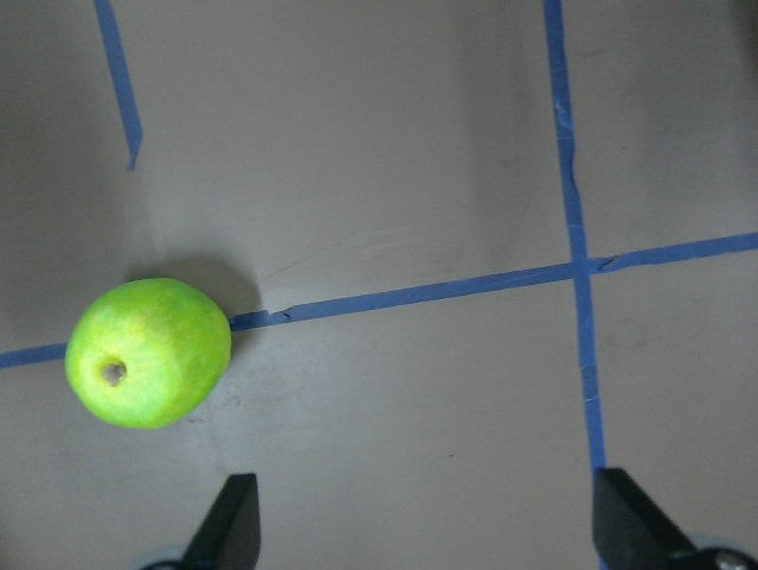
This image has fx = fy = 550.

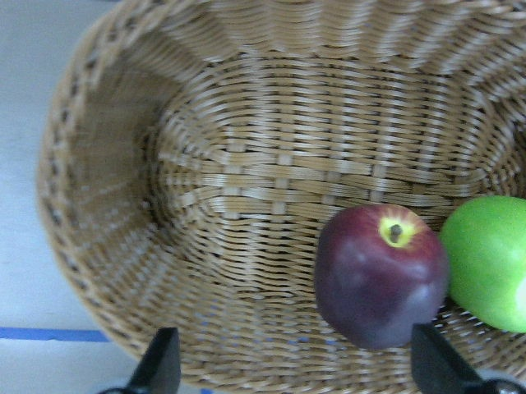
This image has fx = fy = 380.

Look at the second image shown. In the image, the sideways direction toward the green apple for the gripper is right.
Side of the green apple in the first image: left.
